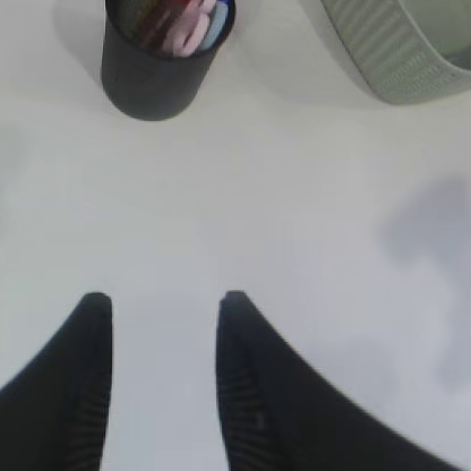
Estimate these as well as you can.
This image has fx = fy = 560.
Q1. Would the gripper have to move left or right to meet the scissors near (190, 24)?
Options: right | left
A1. right

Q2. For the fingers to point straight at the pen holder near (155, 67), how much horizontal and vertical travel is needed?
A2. Left 0.4 cm; up 1.7 cm

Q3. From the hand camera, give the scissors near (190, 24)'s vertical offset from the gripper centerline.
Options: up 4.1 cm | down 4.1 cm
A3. up 4.1 cm

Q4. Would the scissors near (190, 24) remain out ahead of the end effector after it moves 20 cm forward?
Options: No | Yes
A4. Yes

